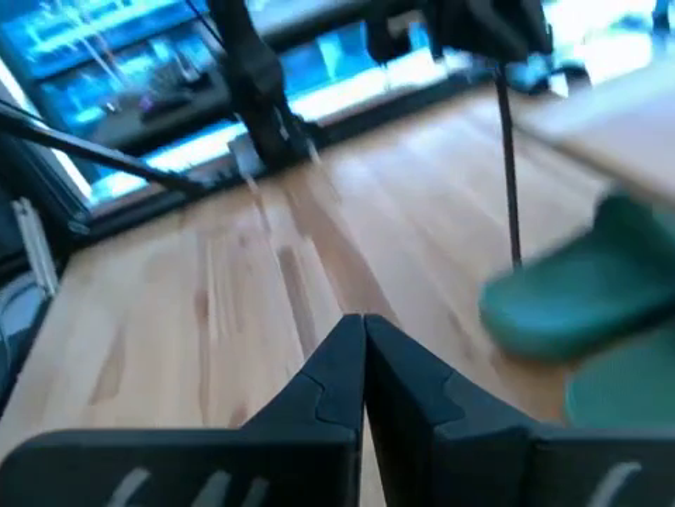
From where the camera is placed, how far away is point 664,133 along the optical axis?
243 mm

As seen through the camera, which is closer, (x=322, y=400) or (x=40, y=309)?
(x=322, y=400)

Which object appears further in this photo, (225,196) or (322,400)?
(225,196)

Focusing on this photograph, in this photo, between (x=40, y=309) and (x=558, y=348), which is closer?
(x=558, y=348)

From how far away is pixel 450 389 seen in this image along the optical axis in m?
0.07

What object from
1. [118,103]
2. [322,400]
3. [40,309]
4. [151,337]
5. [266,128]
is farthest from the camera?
[118,103]

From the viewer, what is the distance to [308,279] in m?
0.48

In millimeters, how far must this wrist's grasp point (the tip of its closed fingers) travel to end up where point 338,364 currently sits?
33

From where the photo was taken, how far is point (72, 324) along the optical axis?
0.55m

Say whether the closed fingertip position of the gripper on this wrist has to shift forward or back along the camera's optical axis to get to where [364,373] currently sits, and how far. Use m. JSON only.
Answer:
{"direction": "back", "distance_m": 0.029}

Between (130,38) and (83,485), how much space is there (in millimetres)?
3571

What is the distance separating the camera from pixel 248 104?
2.166ft

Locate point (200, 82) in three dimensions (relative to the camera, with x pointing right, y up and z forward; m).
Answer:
(-0.313, 0.389, 1.034)

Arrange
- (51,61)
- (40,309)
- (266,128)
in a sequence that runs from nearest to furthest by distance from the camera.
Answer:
(40,309)
(266,128)
(51,61)

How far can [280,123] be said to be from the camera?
2.309 ft

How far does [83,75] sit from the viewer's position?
303.9 cm

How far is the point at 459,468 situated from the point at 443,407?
1.3cm

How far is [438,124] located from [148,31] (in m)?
3.00

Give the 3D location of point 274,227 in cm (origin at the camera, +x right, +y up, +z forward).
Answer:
(-8.0, 3.3, 58.5)

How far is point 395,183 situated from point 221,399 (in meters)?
0.34

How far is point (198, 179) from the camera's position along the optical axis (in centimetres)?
73.0

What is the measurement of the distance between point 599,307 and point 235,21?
1.813ft

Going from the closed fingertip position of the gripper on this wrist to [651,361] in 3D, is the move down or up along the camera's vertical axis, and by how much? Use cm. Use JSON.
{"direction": "down", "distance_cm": 4.6}

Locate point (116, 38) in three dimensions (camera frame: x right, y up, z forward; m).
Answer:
(-1.467, 1.419, 2.975)

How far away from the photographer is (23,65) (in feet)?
9.60

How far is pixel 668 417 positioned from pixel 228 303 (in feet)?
1.25

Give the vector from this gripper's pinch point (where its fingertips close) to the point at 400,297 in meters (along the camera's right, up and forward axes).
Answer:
(0.049, -0.021, 0.309)
